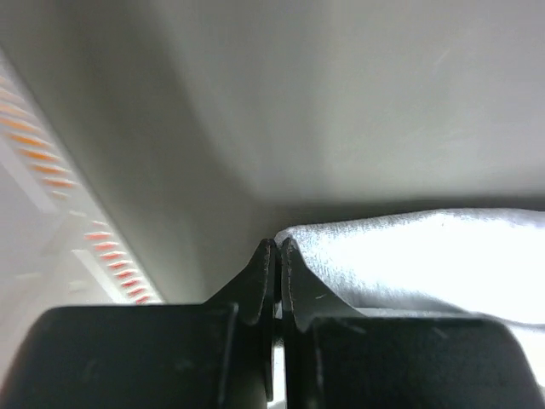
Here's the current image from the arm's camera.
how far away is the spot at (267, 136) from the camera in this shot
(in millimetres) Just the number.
146
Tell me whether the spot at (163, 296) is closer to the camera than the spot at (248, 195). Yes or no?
No
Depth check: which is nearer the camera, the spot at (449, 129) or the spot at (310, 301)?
spot at (310, 301)
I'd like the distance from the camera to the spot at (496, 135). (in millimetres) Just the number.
150
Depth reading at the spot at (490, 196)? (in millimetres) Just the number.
169
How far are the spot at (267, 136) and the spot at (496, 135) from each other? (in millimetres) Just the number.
104
